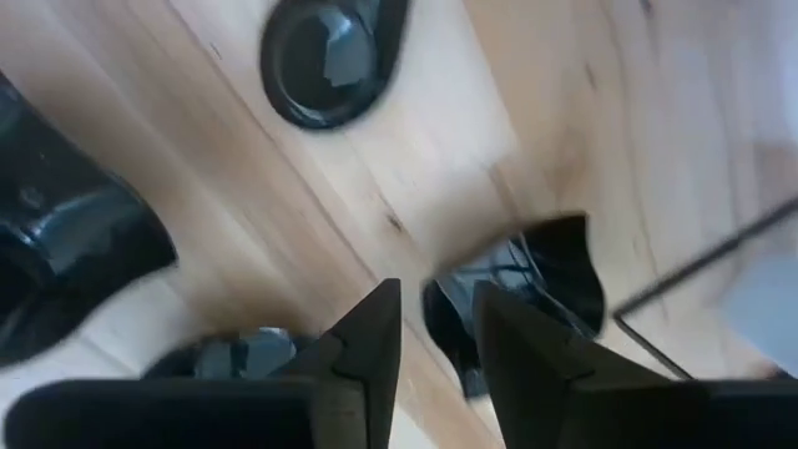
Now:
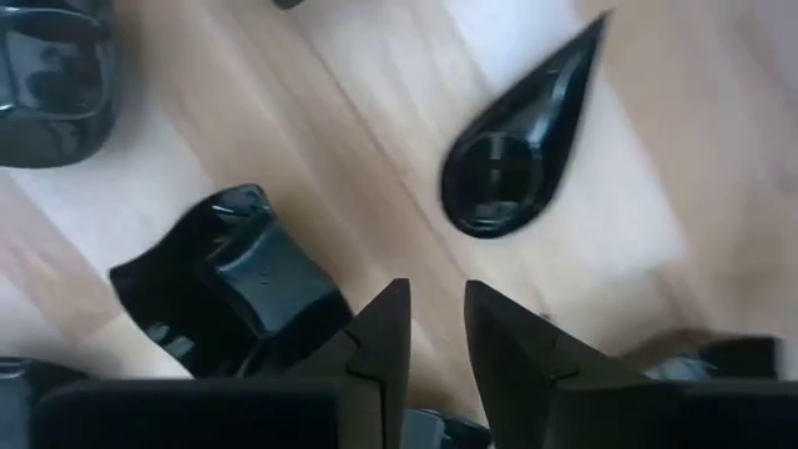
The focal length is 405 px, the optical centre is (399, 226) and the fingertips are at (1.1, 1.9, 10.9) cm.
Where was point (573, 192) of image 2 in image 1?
[410, 77]
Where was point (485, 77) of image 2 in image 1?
out of view
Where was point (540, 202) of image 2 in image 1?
[377, 85]
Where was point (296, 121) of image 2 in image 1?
out of view
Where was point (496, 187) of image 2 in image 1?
[329, 68]
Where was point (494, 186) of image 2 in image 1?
[326, 67]
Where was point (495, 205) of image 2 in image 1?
[329, 90]
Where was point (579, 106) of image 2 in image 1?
out of view
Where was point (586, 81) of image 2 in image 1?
out of view
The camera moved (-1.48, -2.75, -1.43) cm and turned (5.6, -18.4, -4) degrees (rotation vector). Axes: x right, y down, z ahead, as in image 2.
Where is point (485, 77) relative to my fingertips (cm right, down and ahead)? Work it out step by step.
Match in image 1: out of view, so can't triangulate
Depth ≈ 17.0 cm
Right of the camera = (x − centre x) × depth / focal length = (485 − 399) × 17.0 / 405 = 3.6 cm
Down from the camera = (y − centre y) × depth / focal length = (77 − 226) × 17.0 / 405 = -6.3 cm
Offset = (right, down, depth) − fingertips = (3.6, -6.3, 17.0) − (1.1, 1.9, 10.9) = (2.5, -8.2, 6.1) cm
Would the fingertips close on that exact spot? no
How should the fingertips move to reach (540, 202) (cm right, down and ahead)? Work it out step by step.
Match in image 1: (377, 85)
Lens distortion: small
Corrected for the turn = (377, 85) rotated by (-5.6, 18.4, 4) degrees = (517, 127)
Shift in y = 127 − 202 = -75 px
Pixels from centre = 127 − 226 = -99 px
Depth = (focal length × move down − pixels from centre × move ahead) / shift = (405 × (-2.75) − (-99) × (-1.43)) / (-75) = (-1113.75 − 141.57) / (-75) = -1255.32 / (-75) = 16.7 cm
Right of the camera = (x − centre x) × depth / focal length = (540 − 399) × 16.7 / 405 = 5.8 cm
Down from the camera = (y − centre y) × depth / focal length = (202 − 226) × 16.7 / 405 = -1.0 cm
Offset = (right, down, depth) − fingertips = (5.8, -1.0, 16.7) − (1.1, 1.9, 10.9) = (4.7, -2.9, 5.8) cm
Would the fingertips close on that exact spot? no
